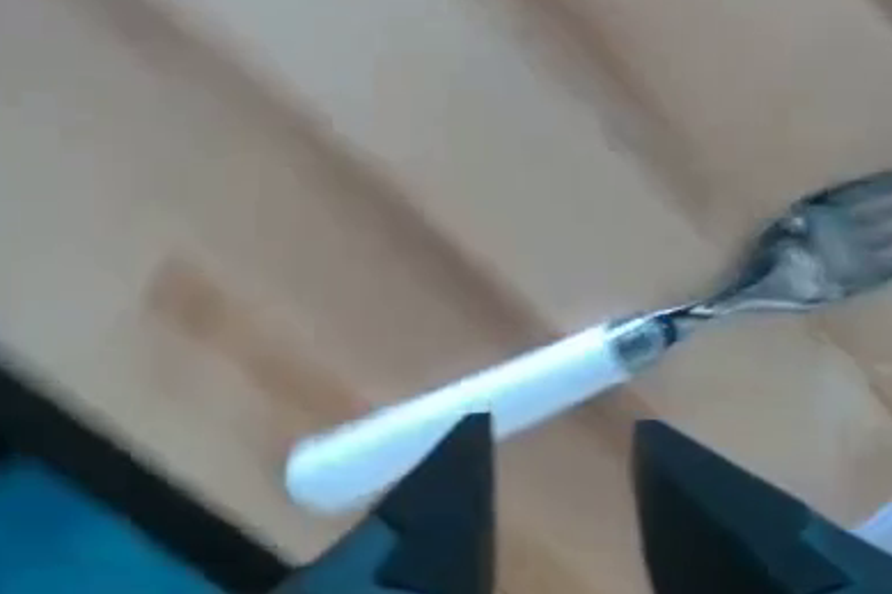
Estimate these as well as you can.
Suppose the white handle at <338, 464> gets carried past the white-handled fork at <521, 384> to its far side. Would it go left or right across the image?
right
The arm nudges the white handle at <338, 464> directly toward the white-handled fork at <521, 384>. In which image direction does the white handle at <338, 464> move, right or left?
right
